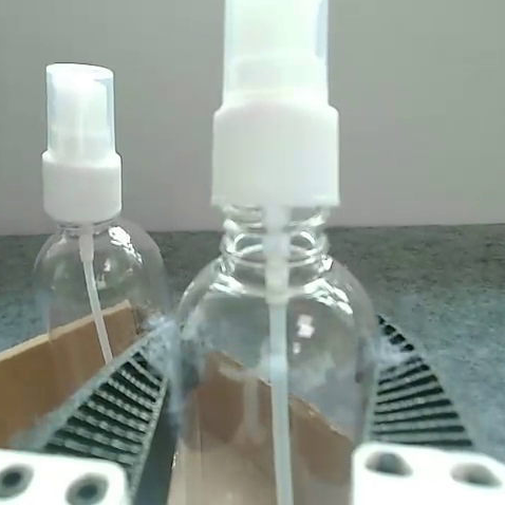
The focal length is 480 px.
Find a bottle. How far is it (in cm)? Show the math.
Location: (97, 266)
Endpoints: (47, 68), (117, 348)
Size in pixels = sqrt((117 - 47)**2 + (348 - 68)**2) = 289 px
Actual size ~ 8.6 cm
Depth = focal length * actual size / size in pixels = 480 * 8.6 / 289 = 14.3 cm
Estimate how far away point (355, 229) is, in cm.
37.5
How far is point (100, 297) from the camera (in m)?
0.147
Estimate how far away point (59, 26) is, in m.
0.348
